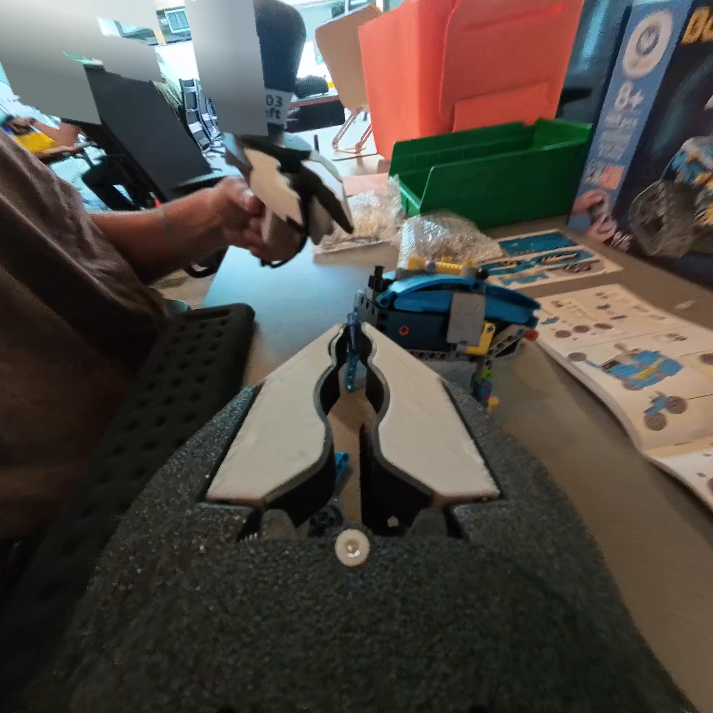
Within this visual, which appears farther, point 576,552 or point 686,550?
point 686,550

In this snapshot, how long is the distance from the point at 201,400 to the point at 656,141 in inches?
20.55

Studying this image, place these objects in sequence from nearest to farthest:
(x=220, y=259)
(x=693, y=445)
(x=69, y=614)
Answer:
(x=69, y=614)
(x=693, y=445)
(x=220, y=259)

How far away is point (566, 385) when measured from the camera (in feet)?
0.822

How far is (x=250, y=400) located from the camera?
0.290ft

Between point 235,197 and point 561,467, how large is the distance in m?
0.353

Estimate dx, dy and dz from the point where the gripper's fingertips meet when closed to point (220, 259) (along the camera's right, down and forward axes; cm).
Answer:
(-44.6, -30.6, 83.2)

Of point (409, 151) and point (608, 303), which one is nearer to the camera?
point (608, 303)

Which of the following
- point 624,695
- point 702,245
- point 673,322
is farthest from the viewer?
point 702,245

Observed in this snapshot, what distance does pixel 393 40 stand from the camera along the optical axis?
0.571 meters

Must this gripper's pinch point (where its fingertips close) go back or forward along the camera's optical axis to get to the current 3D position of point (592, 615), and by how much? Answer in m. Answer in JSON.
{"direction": "back", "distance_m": 0.105}

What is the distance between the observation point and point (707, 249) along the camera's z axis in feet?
0.998

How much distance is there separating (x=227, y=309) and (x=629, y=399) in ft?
1.257

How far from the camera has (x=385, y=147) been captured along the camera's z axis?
794 millimetres

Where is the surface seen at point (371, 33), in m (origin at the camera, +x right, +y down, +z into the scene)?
(0.032, -0.706, 0.654)

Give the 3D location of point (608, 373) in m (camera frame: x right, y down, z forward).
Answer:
(0.199, 0.013, 0.237)

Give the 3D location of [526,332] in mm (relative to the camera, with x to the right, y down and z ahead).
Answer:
(116, -17, 204)

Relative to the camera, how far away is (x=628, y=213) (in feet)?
1.193

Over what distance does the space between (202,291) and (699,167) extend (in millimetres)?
1965

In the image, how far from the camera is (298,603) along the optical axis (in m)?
0.045

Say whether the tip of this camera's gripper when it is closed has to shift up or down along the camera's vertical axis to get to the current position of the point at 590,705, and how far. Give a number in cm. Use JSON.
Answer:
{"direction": "down", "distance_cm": 5.8}

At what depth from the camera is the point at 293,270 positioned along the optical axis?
1.485 feet

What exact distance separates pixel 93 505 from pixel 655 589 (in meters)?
0.329

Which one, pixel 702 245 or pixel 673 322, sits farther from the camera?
pixel 702 245

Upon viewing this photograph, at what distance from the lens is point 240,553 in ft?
0.166

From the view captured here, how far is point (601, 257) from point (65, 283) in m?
0.586

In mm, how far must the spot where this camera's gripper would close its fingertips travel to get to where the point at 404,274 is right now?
75
